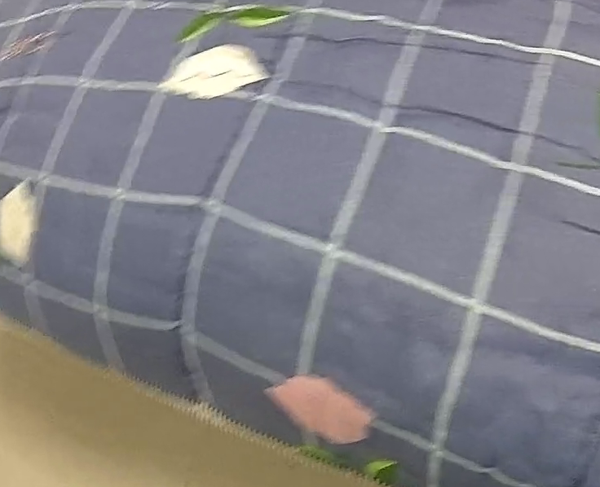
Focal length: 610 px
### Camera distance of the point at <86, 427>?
approximately 946 millimeters

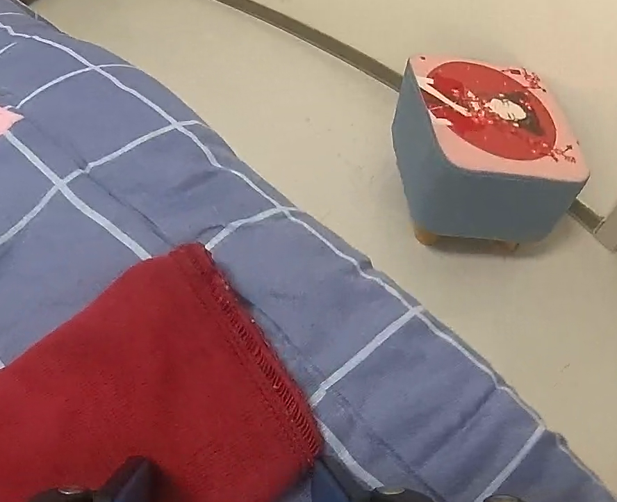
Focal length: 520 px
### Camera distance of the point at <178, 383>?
approximately 150 millimeters

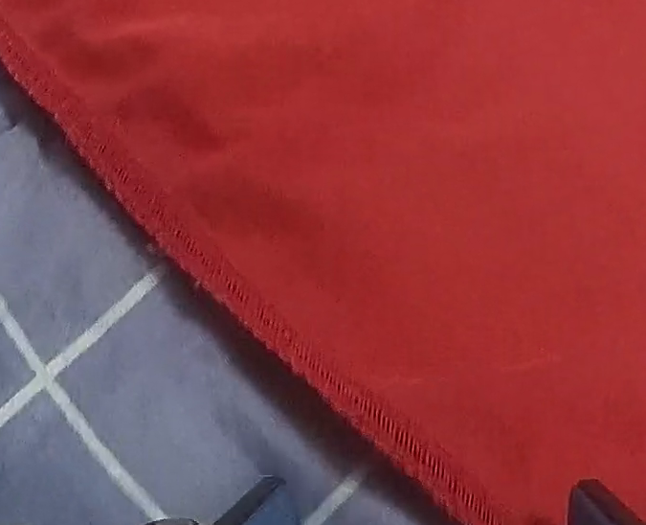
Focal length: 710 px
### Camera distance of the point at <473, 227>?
approximately 204 millimeters

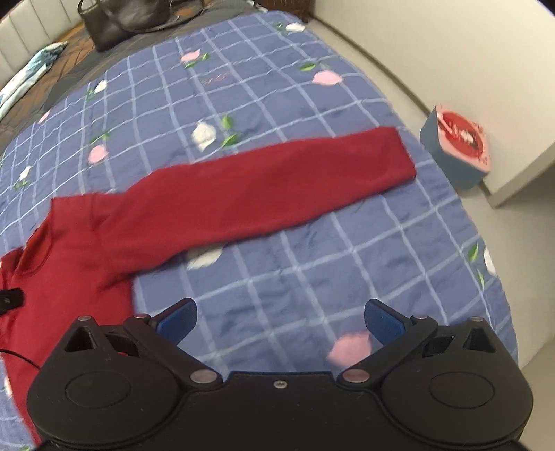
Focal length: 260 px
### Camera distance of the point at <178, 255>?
approximately 291 millimeters

